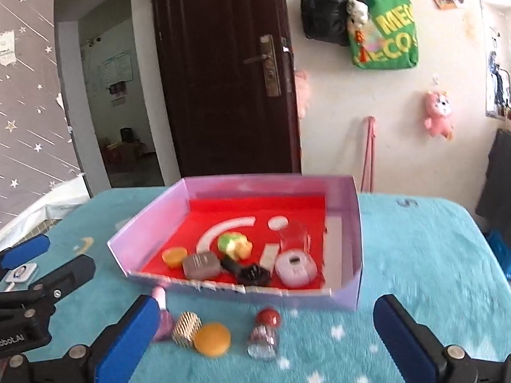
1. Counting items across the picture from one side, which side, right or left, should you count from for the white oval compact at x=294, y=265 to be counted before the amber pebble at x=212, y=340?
right
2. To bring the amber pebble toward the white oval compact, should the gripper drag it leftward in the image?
no
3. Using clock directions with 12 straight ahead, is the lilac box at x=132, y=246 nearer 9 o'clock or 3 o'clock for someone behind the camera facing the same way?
9 o'clock
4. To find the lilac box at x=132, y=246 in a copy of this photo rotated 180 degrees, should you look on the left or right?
right
